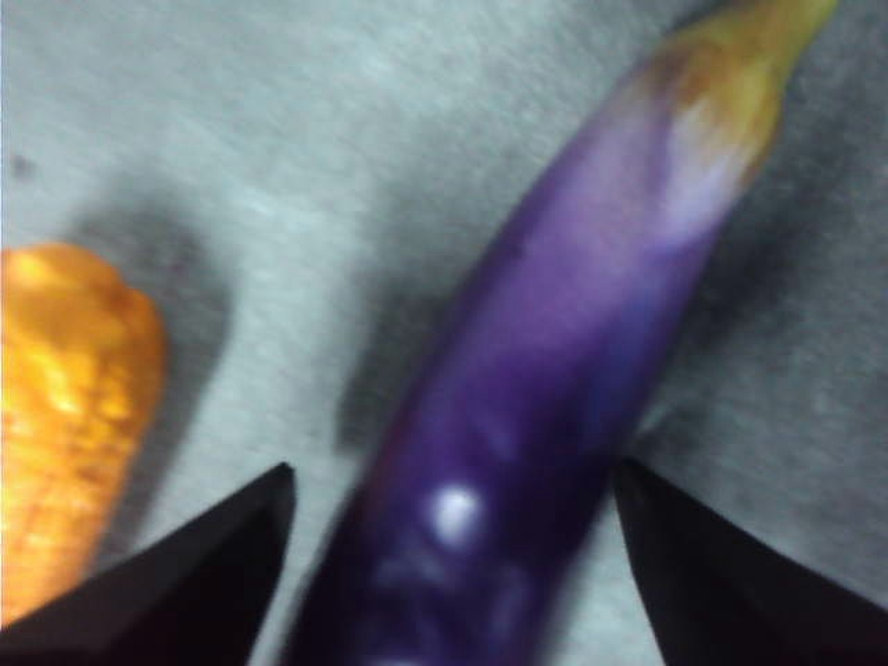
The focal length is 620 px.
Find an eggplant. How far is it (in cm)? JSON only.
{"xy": [555, 389], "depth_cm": 9.0}
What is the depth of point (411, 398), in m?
0.10
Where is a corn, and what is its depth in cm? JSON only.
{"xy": [63, 416], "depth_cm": 12.0}
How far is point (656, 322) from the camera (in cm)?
9.5
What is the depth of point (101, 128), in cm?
14.2
